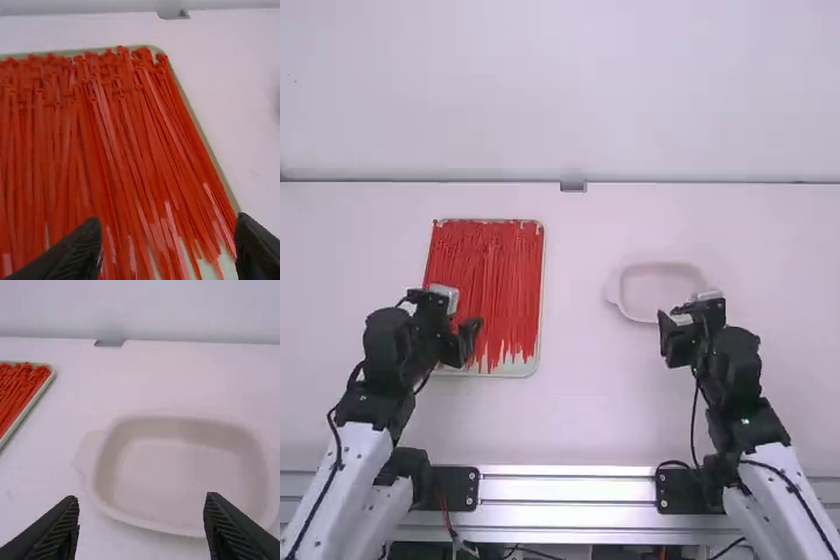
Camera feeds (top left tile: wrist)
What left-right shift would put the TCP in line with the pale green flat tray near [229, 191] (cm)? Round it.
My estimate is 7 cm to the right.
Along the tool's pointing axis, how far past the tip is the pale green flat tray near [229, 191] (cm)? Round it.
14 cm in the pointing direction.
